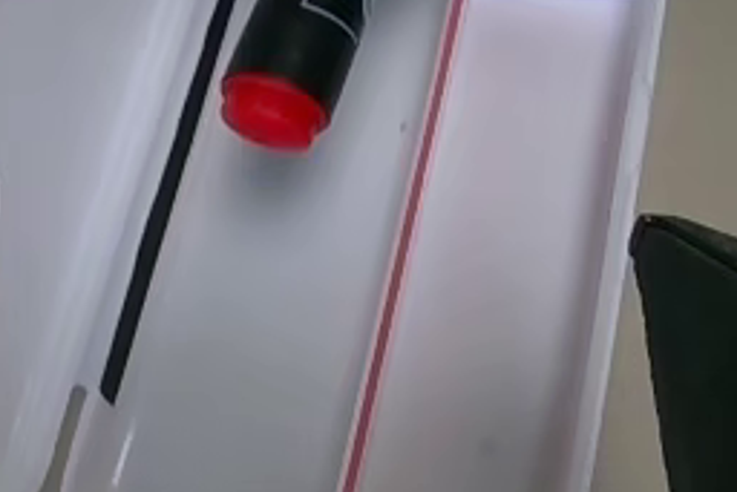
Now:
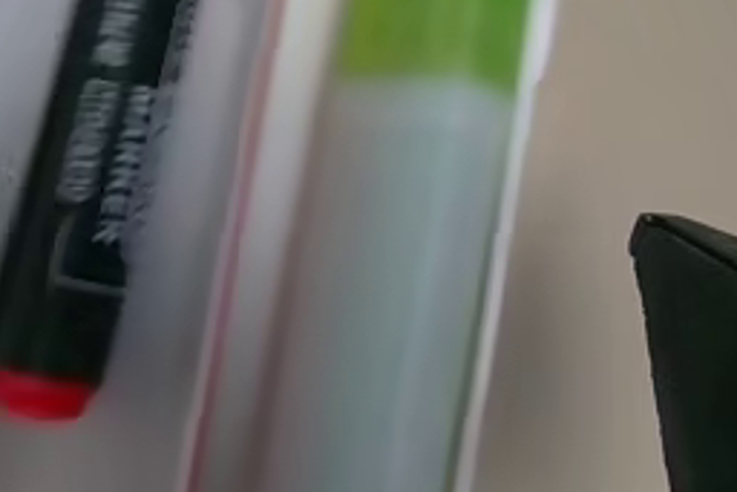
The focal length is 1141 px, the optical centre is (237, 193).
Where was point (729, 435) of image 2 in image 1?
on the gripper
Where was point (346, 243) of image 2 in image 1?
[480, 306]
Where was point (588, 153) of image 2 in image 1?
hidden
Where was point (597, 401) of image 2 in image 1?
hidden
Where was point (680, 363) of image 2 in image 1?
on the gripper
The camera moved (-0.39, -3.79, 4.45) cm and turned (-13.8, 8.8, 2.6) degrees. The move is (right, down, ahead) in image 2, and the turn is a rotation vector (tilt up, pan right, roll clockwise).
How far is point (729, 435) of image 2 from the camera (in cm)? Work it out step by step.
In image 1: it moves with the camera, so can't triangulate
Depth by eye ≈ 9.9 cm
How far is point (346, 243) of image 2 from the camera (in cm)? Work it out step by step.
In image 1: (480, 306)
Lens distortion: small
Without the rotation = (480, 306) rotated by (13.8, -8.8, -2.6) degrees = (300, 23)
Parallax in y = 23 - 243 = -220 px
Pixels from centre = 23 - 193 = -170 px
Depth = (focal length * move down - pixels from centre * move ahead) / parallax = (1141 * (-3.79) - (-170) * 4.45) / (-220) = (-4324.39 - (-756.5)) / (-220) = -3567.89 / (-220) = 16.2 cm
